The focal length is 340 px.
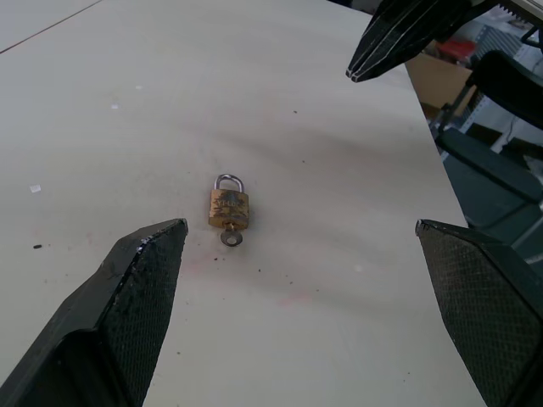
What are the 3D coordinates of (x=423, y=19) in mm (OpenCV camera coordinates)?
(73, -88, 158)

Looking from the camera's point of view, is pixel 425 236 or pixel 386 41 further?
pixel 386 41

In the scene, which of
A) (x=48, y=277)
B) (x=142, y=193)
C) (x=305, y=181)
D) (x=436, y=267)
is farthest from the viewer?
(x=305, y=181)

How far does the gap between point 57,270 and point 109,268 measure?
0.11m

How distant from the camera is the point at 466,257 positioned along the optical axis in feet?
0.25

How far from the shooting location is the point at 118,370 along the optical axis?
61 mm

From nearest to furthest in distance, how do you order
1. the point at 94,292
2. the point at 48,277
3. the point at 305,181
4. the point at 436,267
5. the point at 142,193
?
1. the point at 94,292
2. the point at 436,267
3. the point at 48,277
4. the point at 142,193
5. the point at 305,181

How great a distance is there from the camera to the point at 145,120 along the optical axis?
0.24 m

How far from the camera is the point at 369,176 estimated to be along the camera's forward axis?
26.4 cm

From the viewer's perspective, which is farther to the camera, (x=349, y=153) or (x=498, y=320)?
(x=349, y=153)

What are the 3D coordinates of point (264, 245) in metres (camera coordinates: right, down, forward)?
(-0.004, 0.024, 0.192)

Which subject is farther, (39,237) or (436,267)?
(39,237)

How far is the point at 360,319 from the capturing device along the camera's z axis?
174 mm

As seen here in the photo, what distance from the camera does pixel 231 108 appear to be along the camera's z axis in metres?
0.28

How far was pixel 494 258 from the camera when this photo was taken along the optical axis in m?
0.07

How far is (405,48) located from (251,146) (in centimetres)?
12.4

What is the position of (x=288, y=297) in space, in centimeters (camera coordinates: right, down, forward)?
(0.9, 4.8, 17.3)

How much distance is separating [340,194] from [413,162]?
0.335 feet

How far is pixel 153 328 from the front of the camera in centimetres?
7.4

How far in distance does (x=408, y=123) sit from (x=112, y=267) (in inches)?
13.58

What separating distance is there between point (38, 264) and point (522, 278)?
0.18m

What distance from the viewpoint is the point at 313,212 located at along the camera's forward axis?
0.722 ft

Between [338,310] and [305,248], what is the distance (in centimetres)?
4.1
